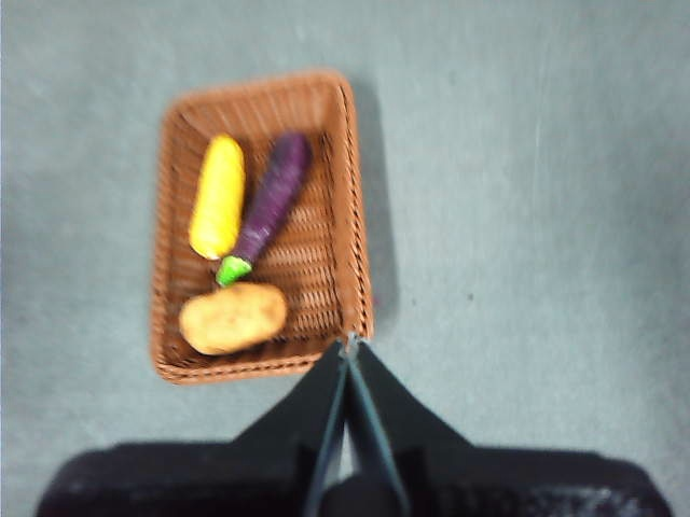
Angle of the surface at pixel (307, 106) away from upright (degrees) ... 19
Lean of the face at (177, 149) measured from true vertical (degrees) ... 10
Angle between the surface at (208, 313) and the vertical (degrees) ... 86
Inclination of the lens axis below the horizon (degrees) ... 70
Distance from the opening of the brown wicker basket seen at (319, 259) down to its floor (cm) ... 6.2
